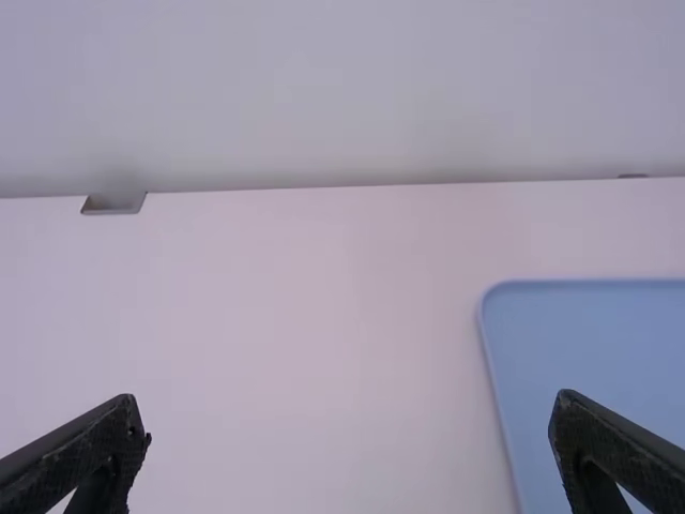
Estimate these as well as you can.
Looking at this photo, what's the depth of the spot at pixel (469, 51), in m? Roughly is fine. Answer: 0.38 m
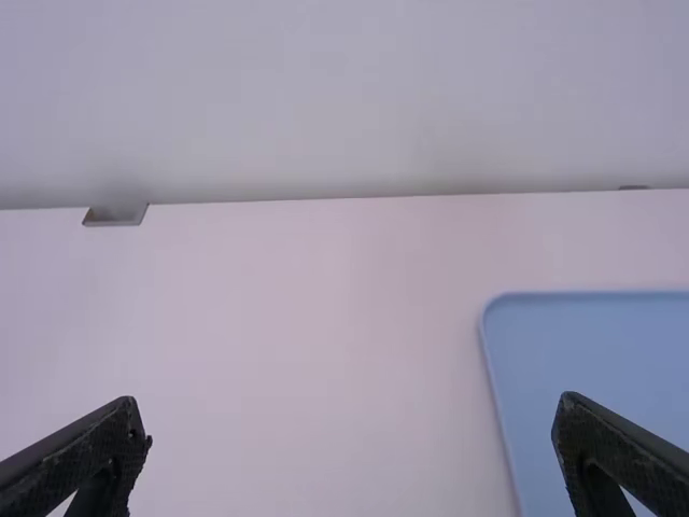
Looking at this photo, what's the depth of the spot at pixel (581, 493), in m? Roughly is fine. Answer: 0.08 m
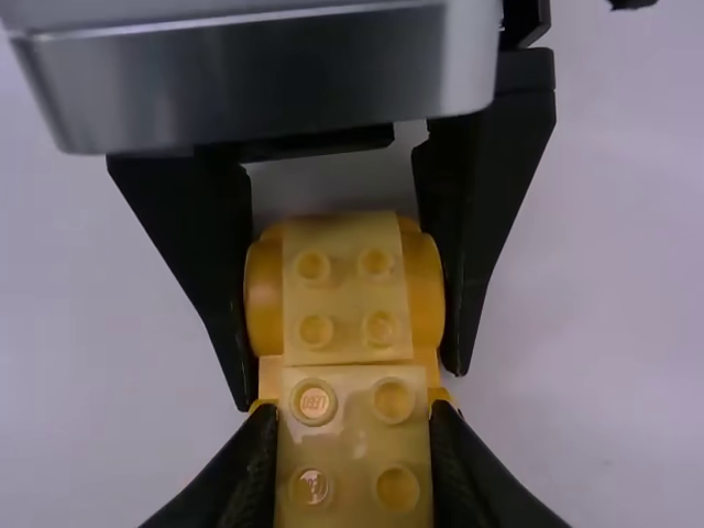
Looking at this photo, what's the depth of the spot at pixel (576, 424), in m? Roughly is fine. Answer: 0.14 m
